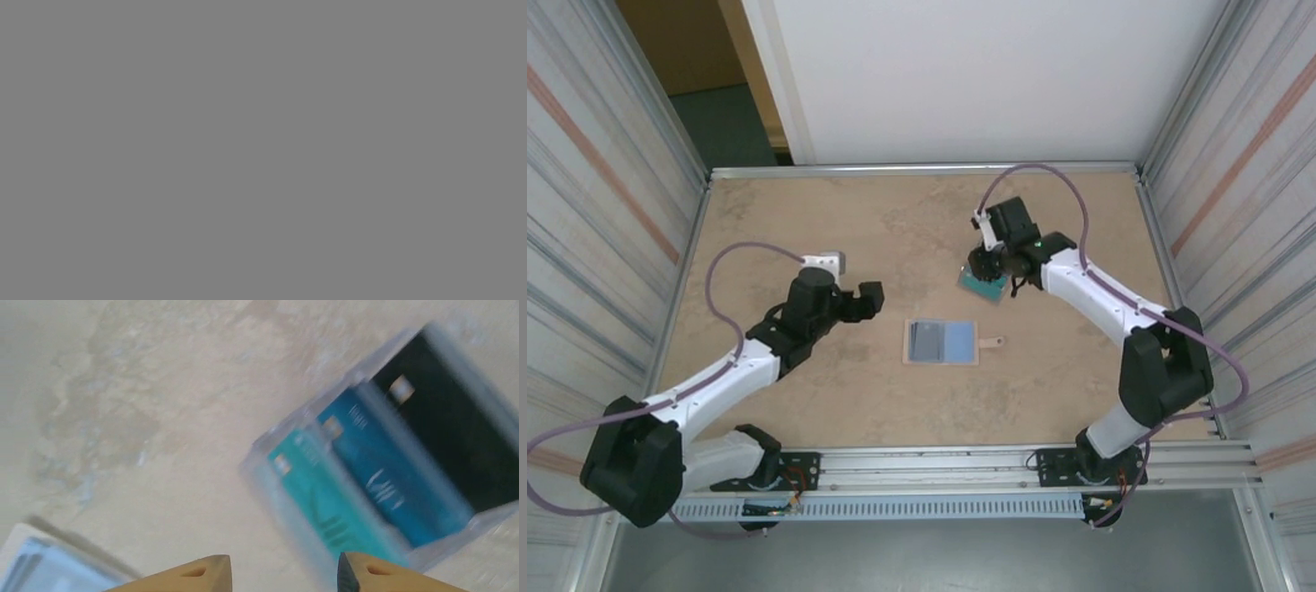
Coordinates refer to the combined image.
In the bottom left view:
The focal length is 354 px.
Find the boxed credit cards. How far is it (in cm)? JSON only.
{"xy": [395, 472], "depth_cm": 17.6}
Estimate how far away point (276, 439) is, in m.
0.236
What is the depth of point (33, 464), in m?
0.239
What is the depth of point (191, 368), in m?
0.247
